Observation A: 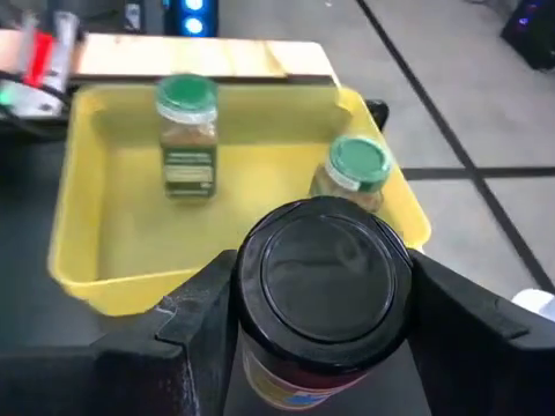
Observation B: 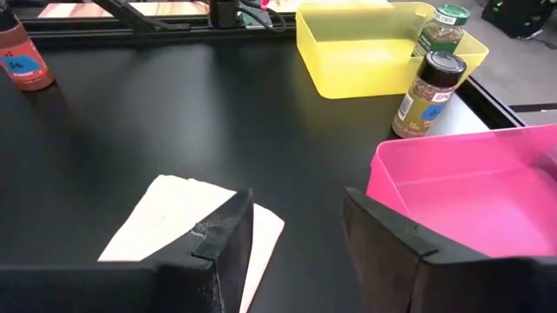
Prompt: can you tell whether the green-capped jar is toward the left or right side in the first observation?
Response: left

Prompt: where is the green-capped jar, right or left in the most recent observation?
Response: right

